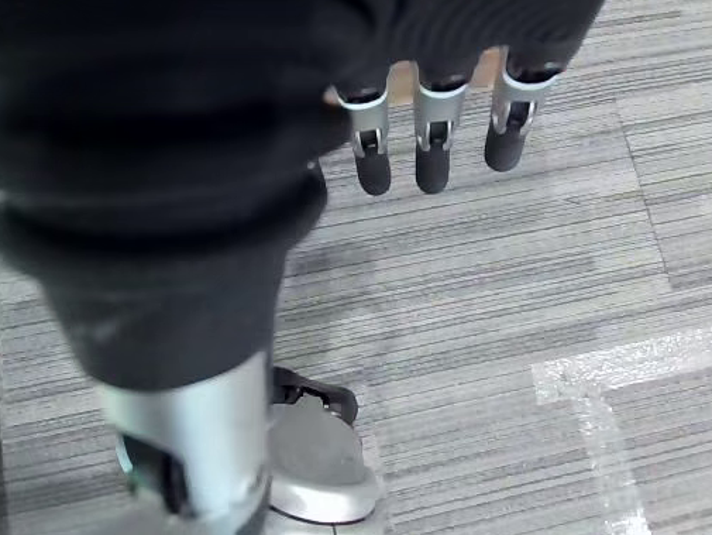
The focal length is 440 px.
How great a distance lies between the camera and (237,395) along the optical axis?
0.095m

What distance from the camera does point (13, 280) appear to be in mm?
552

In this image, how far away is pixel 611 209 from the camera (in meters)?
0.574

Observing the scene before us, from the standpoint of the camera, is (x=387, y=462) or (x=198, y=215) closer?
(x=198, y=215)

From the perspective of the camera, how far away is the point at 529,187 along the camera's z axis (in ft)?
1.895

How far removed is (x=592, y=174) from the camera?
58.0cm

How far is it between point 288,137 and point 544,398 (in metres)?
0.561

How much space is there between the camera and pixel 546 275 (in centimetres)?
56.3

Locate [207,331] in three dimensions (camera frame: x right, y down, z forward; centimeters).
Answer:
(-2.5, 1.1, 7.6)

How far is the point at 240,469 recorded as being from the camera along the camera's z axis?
0.116m

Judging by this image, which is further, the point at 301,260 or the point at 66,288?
the point at 301,260

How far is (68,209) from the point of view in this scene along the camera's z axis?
0.180 feet

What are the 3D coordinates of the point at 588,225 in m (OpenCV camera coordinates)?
(0.301, -0.055, 0.571)

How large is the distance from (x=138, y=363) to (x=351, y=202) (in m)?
0.505

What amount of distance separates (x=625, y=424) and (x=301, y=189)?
59.7 centimetres

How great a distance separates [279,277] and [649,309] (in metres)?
0.607

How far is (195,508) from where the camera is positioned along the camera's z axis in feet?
0.403

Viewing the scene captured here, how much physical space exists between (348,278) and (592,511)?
1.299 feet

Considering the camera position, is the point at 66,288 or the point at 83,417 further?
the point at 83,417

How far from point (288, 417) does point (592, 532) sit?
42.6 cm

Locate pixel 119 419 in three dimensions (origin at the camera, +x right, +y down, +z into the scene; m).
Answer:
(-0.047, 0.030, 0.090)
